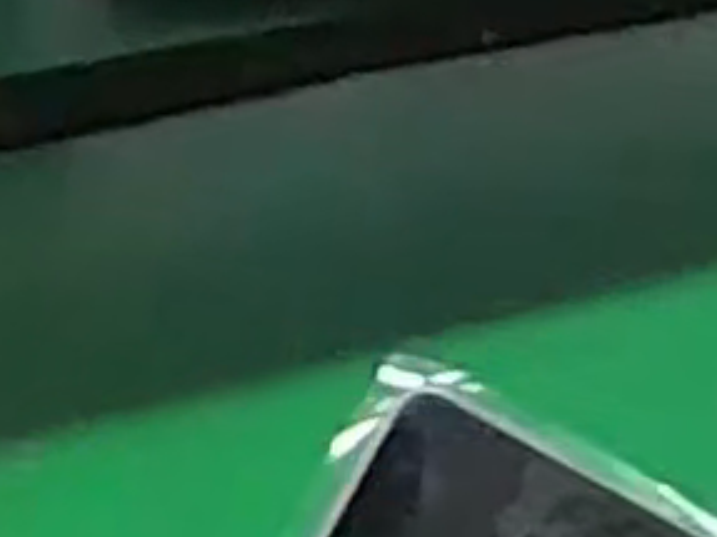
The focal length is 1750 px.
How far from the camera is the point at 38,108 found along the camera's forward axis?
0.819m

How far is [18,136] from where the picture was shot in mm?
818

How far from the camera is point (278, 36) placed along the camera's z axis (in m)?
0.864

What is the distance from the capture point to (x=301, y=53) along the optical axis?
869 millimetres
